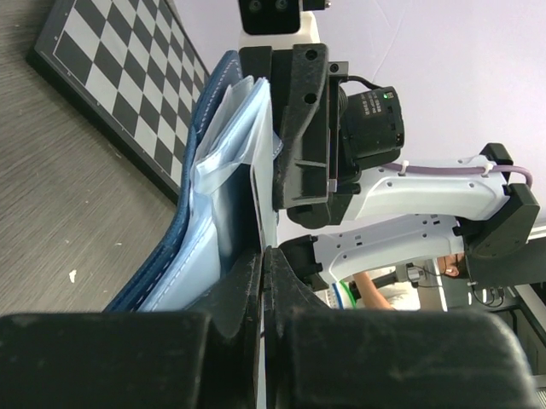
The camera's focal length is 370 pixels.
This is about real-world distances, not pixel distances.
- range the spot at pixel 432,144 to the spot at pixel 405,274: 0.508 meters
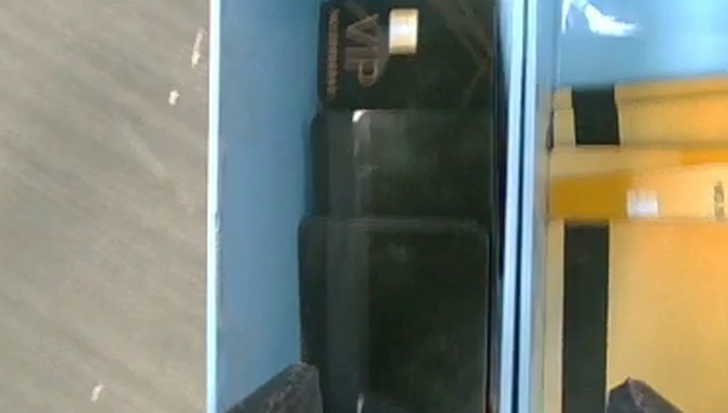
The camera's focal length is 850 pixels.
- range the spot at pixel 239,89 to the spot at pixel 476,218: 0.074 meters
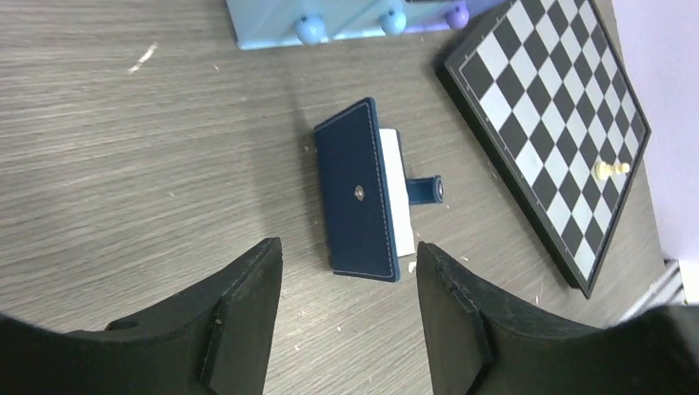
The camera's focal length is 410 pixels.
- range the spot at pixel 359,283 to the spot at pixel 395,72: 0.177 meters
